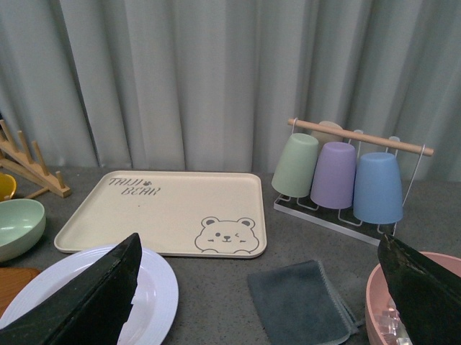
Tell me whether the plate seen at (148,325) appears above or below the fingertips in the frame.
Below.
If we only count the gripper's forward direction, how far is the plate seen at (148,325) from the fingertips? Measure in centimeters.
Around 14.3 centimeters.
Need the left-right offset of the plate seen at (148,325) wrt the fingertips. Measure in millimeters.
114 millimeters left.
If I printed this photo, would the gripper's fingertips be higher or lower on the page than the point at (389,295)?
Higher.
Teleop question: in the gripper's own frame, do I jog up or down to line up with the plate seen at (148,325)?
Down.
